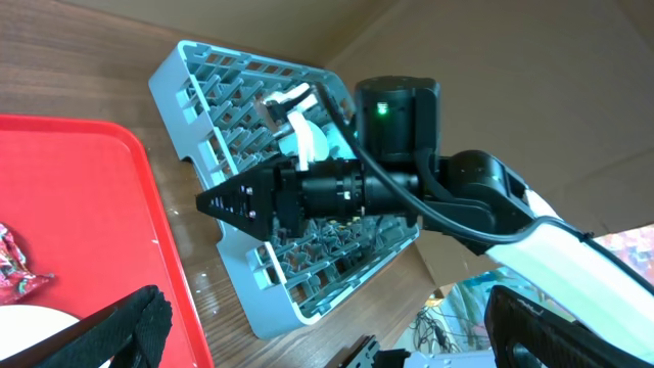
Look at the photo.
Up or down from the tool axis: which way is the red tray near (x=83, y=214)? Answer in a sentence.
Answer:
In the gripper frame, the vertical direction toward the red tray near (x=83, y=214) is down.
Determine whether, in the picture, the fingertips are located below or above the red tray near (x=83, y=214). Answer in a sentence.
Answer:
The fingertips appear below the red tray near (x=83, y=214) in the picture.
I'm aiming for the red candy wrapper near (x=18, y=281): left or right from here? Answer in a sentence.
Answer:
Relative to the gripper, the red candy wrapper near (x=18, y=281) is on the left.
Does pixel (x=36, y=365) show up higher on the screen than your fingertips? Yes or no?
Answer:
No.
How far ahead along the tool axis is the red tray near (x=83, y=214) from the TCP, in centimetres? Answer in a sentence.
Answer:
In the gripper's forward direction, the gap from the tips to the red tray near (x=83, y=214) measures 27.8 centimetres.
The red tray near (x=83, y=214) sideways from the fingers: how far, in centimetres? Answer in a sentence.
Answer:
Measured sideways from the fingers, the position of the red tray near (x=83, y=214) is 30.3 centimetres left.
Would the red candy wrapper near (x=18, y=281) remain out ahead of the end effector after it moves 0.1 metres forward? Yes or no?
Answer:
Yes.
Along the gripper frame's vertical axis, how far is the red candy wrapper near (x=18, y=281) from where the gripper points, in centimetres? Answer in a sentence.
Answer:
The gripper's vertical error to the red candy wrapper near (x=18, y=281), expressed in its own frame, is 15.5 centimetres down.
